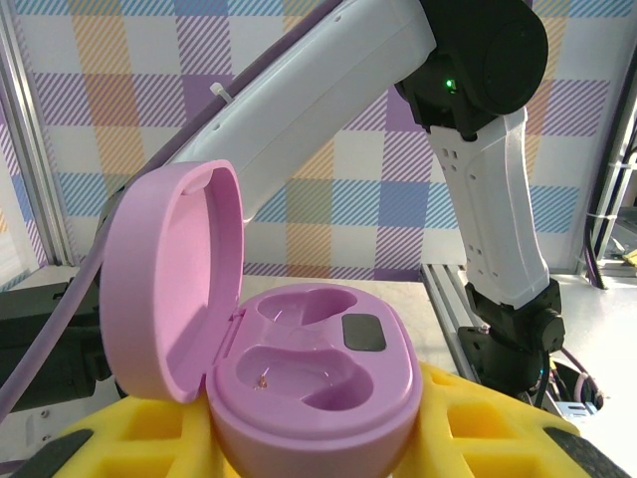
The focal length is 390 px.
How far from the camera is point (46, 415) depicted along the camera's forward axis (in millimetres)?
304

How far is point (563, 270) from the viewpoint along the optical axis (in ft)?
2.42

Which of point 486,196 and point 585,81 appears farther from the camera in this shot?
point 585,81

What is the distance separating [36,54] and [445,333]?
2.672 ft

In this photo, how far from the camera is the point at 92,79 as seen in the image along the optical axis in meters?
0.68

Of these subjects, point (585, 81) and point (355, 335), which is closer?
point (355, 335)

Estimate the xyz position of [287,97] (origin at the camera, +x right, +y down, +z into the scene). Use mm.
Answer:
(-15, -82, 223)

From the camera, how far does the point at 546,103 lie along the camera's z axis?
63.7cm

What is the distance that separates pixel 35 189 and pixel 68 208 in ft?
0.21

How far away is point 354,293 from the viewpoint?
10.1 cm

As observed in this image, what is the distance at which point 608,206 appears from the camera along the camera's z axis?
0.66 metres

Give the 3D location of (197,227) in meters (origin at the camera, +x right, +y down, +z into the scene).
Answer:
(-0.026, -0.003, 0.088)

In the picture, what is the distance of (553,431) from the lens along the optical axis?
0.06 metres

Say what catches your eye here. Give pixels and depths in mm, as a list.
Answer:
- charging case (318, 383): 72 mm

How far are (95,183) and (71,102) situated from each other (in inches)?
5.92

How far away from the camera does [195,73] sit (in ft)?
2.17

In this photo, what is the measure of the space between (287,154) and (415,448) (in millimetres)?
195

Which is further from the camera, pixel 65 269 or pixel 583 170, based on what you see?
pixel 65 269
